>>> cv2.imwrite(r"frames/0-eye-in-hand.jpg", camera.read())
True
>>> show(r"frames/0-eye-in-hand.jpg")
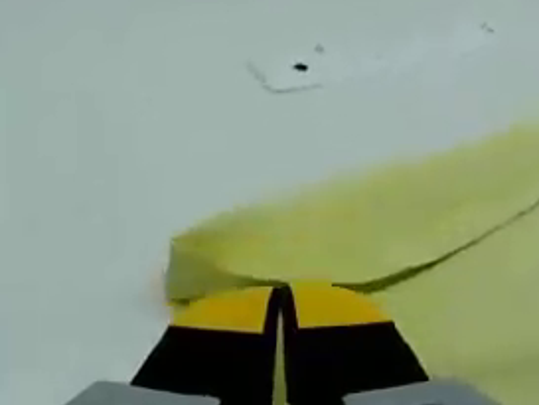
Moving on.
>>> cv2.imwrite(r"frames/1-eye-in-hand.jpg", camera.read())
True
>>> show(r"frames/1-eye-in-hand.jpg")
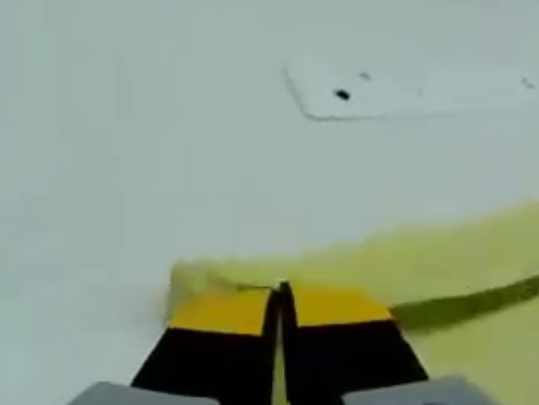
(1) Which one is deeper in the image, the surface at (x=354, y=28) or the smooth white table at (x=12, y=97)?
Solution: surface at (x=354, y=28)
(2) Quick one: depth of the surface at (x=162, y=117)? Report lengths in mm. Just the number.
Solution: 211
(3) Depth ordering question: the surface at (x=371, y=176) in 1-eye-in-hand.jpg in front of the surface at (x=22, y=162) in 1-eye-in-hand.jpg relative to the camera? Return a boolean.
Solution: False
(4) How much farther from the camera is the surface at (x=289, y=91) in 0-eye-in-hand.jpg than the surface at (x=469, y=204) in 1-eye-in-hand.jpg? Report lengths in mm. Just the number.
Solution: 39
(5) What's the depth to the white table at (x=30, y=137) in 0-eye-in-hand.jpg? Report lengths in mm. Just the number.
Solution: 212
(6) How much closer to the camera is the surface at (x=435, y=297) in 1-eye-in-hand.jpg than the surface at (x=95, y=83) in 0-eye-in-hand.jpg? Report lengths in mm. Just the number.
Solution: 88
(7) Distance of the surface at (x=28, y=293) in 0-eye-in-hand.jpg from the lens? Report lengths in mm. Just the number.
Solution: 151
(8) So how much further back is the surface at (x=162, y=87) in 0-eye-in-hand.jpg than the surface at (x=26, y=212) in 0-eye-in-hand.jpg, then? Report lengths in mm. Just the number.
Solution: 75
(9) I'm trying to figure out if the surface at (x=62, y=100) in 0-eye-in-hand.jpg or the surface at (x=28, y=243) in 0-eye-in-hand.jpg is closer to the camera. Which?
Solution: surface at (x=28, y=243) in 0-eye-in-hand.jpg
